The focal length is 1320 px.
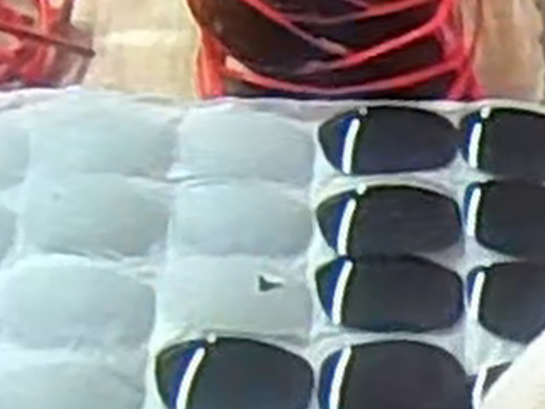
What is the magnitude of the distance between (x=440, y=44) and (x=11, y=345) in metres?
0.25

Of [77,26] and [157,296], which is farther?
[77,26]

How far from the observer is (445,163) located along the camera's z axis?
0.53 m

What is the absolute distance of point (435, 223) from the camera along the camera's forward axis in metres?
0.52

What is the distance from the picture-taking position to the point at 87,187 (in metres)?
0.53

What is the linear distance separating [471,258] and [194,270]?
10.6 cm

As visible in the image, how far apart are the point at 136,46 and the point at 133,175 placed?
199 mm

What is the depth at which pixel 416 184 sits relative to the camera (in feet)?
1.73

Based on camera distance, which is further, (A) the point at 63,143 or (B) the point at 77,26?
(B) the point at 77,26

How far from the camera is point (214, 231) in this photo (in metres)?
0.52

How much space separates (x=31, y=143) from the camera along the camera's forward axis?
1.779 feet

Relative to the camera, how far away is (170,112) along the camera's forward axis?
553 mm

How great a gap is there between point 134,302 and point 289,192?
75 mm

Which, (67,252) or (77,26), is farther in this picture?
(77,26)

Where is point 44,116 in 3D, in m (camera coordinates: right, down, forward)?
(-0.091, -0.036, 0.551)

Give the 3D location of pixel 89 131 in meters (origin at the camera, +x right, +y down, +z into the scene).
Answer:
(-0.072, -0.030, 0.543)

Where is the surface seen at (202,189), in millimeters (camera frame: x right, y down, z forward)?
(-27, -6, 533)

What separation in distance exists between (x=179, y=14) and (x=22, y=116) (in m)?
0.18

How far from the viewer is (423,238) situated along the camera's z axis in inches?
20.21

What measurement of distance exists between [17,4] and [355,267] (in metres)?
0.32

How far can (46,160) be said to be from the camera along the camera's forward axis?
536 millimetres
